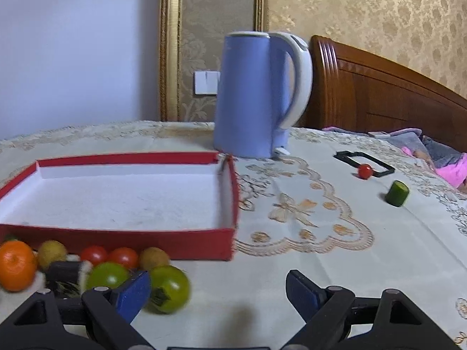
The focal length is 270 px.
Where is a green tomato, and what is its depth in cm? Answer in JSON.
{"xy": [169, 282], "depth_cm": 17.2}
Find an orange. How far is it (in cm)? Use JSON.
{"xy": [14, 266], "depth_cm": 16.9}
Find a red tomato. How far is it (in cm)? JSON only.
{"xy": [126, 257], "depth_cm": 20.3}
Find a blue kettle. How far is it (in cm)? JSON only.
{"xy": [256, 108], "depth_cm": 42.6}
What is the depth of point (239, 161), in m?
0.448
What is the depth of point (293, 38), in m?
0.341
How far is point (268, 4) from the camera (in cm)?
77.4
